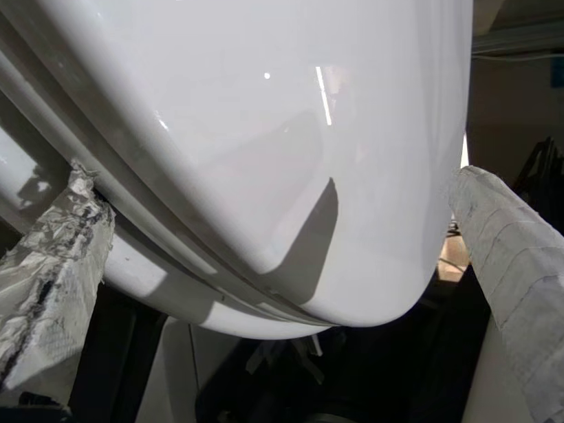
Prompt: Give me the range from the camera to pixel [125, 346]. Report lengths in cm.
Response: ~37.3 centimetres

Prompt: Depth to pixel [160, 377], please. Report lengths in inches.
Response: ~16.3 inches

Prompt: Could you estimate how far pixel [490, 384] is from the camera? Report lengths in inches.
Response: ~13.0 inches

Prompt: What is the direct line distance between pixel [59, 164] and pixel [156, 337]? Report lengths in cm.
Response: ~31.1 centimetres

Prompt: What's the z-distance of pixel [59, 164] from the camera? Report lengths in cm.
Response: ~11.4 centimetres

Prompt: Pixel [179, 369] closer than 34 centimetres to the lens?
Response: no

